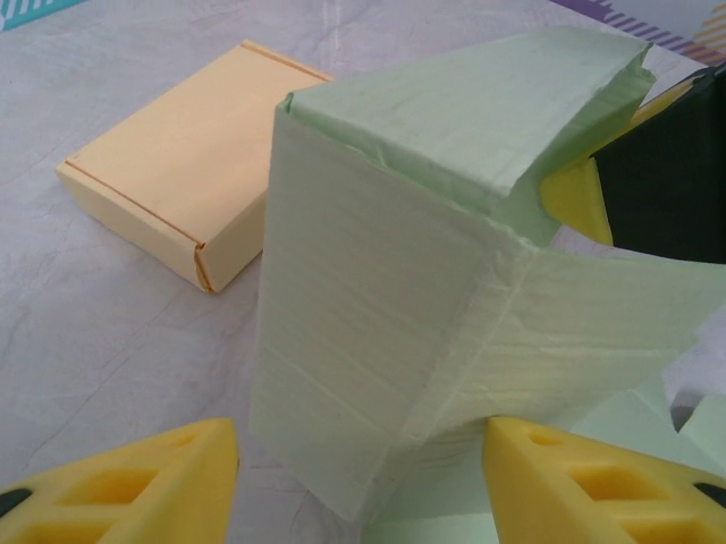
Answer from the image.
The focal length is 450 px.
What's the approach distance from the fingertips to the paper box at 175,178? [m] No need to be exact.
0.16 m
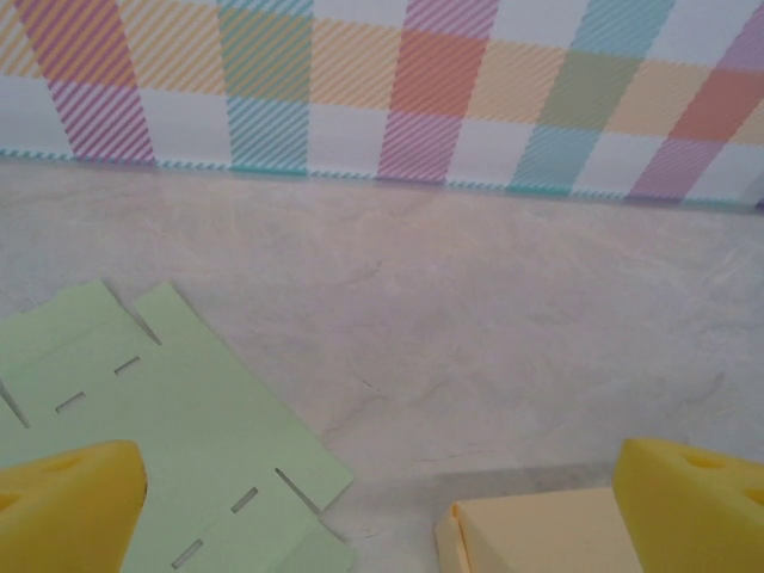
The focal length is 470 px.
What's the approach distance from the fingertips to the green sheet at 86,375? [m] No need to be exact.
0.22 m
